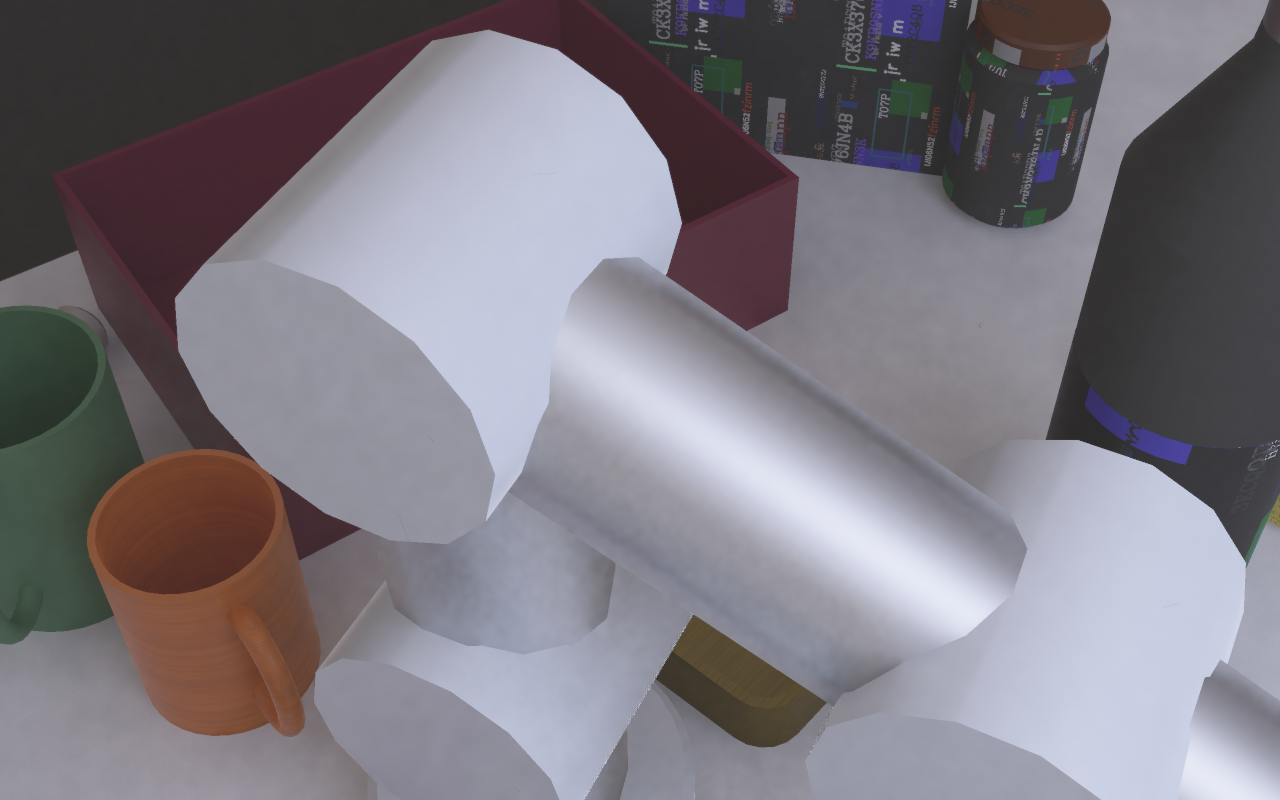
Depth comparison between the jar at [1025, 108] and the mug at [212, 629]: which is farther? the jar
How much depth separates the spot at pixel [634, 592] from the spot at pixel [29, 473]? 10.0 cm
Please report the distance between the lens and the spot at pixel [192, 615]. 59.4 cm
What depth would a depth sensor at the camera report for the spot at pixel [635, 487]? 40.4 cm
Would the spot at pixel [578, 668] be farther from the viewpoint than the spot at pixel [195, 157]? no
